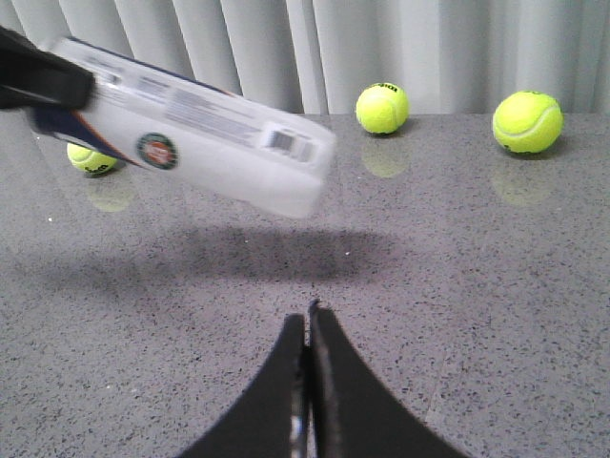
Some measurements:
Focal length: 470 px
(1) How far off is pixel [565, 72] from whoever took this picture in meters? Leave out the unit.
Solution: 0.585
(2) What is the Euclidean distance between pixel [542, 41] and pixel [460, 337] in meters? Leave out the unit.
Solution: 0.425
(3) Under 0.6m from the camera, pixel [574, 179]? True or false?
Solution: True
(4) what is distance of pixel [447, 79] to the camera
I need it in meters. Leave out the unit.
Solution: 0.632
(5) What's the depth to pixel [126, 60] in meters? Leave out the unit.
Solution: 0.307
